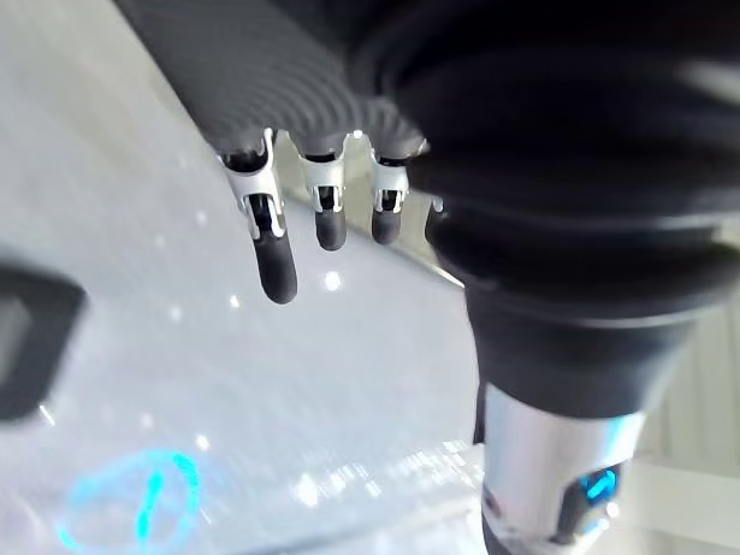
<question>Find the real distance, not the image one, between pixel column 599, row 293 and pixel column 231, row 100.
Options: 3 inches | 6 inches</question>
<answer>3 inches</answer>
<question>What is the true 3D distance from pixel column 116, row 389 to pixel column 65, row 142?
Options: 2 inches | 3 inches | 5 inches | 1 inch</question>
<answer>3 inches</answer>
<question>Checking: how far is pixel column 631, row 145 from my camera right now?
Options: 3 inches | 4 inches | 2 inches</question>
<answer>2 inches</answer>
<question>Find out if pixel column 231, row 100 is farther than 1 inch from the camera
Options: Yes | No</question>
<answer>Yes</answer>
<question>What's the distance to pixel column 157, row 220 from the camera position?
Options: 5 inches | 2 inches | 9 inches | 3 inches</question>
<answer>5 inches</answer>
